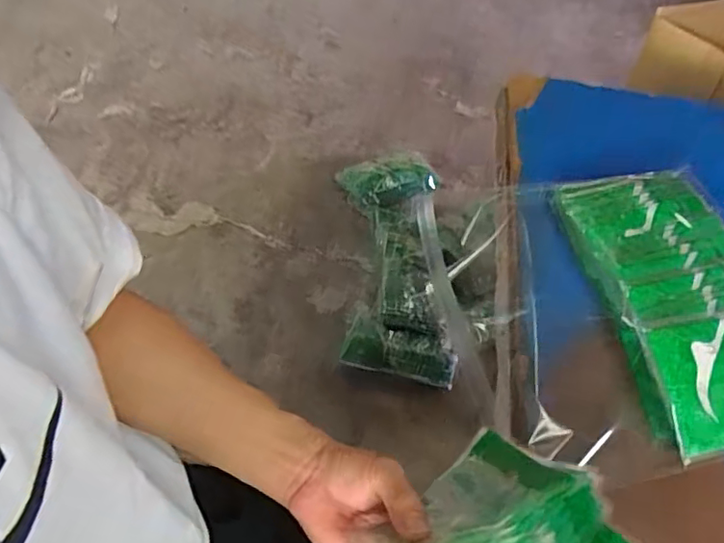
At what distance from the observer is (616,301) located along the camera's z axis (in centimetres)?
49.5

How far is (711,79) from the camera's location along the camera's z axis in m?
0.923

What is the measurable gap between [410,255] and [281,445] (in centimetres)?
90.5

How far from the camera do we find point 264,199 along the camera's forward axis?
5.231ft

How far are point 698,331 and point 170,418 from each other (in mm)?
429

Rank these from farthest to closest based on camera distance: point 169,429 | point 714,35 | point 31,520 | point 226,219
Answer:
point 226,219
point 714,35
point 169,429
point 31,520

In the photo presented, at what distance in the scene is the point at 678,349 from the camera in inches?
17.40

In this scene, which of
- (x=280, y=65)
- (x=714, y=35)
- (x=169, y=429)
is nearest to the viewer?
(x=169, y=429)

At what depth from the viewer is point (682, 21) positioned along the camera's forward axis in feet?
3.223

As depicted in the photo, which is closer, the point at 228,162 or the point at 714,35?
the point at 714,35

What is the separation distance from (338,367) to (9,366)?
1.003 m

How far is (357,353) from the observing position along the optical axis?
4.101 ft

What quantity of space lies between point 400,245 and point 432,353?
29.5 centimetres

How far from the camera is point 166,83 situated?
76.17 inches

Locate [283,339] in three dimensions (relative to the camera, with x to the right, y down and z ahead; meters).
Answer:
(-0.182, 0.158, 1.332)

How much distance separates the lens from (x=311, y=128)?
5.853 ft

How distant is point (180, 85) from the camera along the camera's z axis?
192.6cm

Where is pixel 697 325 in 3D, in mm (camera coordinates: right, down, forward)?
(280, 45, 453)

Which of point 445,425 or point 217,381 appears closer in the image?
point 217,381

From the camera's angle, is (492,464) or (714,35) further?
(714,35)

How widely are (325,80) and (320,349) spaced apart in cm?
97.4

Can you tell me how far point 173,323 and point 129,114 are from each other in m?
1.563

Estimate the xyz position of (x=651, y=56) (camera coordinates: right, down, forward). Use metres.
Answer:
(0.523, -0.389, 0.987)
